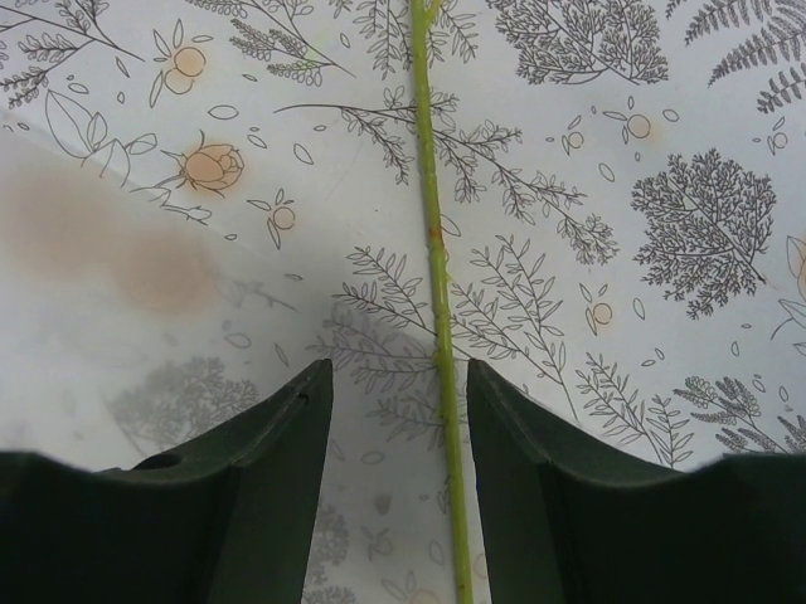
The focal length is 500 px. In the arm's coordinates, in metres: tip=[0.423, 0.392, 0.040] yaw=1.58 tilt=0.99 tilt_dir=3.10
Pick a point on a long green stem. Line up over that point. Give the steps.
Long green stem: pixel (435, 242)
Where the gripper would land: (394, 370)
Offset right in the picture ~ 0.013 m
Offset up in the picture ~ 0.045 m
Picture right, in the arm's axes = (cos(yaw), sin(yaw)) = (cos(1.58), sin(1.58)) = (-0.009, 1.000)
Picture up, in the arm's axes = (-sin(yaw), cos(yaw)) = (-1.000, -0.009)
Move = offset right * picture right + offset up * picture up = 0.013 * (-0.009, 1.000) + 0.045 * (-1.000, -0.009) = (-0.045, 0.013) m
Target = tip + move = (0.423, 0.392) + (-0.045, 0.013) = (0.378, 0.405) m
Length of the move = sqrt((-0.045)**2 + 0.013**2) = 0.047 m
Lined up to begin with (within 0.02 m)? 0.047 >= 0.02, so no
